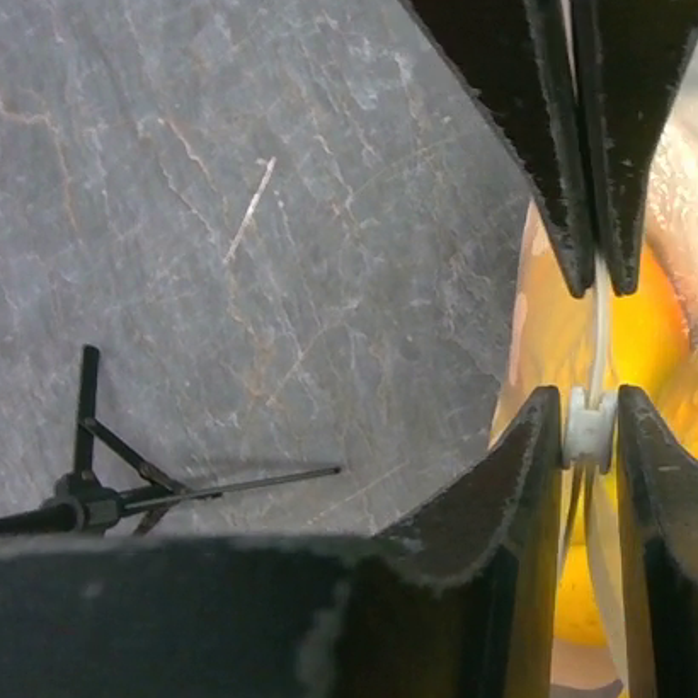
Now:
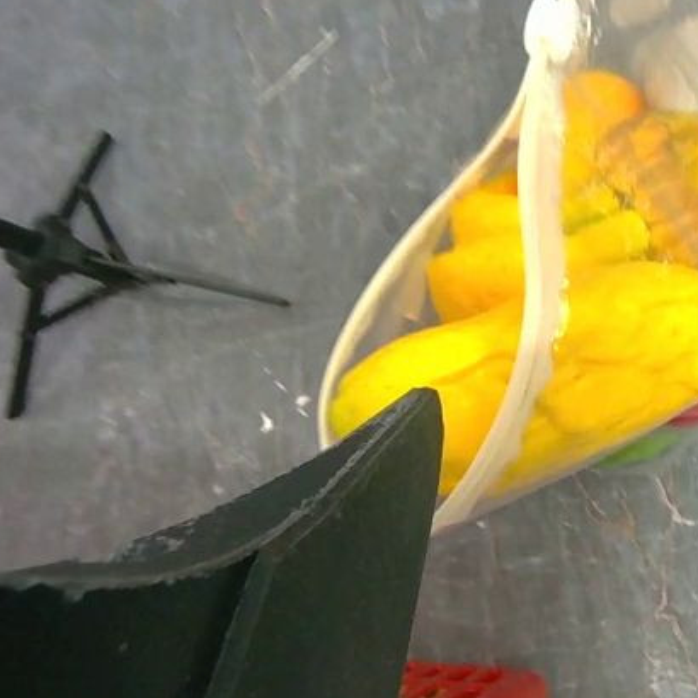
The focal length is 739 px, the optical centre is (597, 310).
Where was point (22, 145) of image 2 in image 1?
[14, 383]
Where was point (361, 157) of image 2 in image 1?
[353, 288]
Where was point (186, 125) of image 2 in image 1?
[163, 310]
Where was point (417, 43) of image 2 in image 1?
[364, 141]
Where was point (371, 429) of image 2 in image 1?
on the gripper
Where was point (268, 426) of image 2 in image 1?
hidden
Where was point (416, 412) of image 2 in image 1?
on the gripper
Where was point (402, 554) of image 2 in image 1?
on the gripper
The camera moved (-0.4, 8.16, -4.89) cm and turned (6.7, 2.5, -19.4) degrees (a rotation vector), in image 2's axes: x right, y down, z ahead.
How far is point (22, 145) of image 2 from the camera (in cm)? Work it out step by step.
In image 1: (14, 383)
Lens distortion: too large to triangulate
Depth by eye ≈ 49.8 cm
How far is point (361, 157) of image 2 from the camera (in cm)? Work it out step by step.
In image 1: (353, 288)
Lens distortion: small
Corrected for the turn = (353, 288) rotated by (-6.7, -2.5, 19.4) degrees = (325, 287)
Disparity in y = 287 − 157 = 130 px
Pixels from centre = 287 − 310 = -23 px
Depth = (focal length × move down − pixels from centre × move ahead) ÷ disparity = (739 × 8.16 − (-23) × (-4.89)) ÷ 130 = (6030.24 − 112.47) ÷ 130 = 5917.77 ÷ 130 = 45.5 cm
